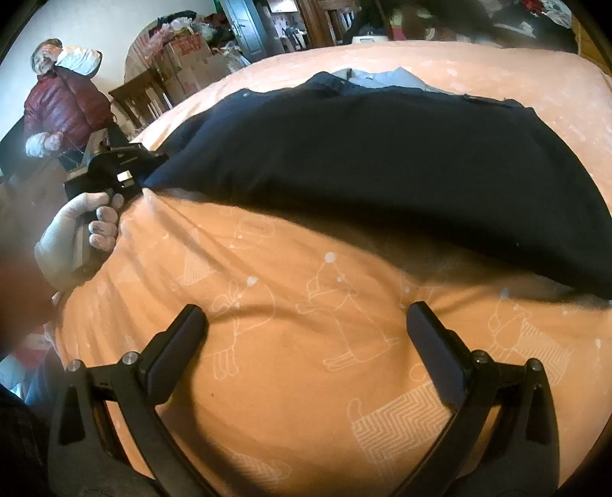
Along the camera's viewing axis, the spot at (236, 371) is 9.0 cm out.
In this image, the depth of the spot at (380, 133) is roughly 15.2 cm.
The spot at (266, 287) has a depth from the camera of 11.4 cm.
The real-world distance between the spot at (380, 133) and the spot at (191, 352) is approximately 18.1 cm.
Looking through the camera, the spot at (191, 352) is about 9.3 cm away.
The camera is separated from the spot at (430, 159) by 12.3 cm.
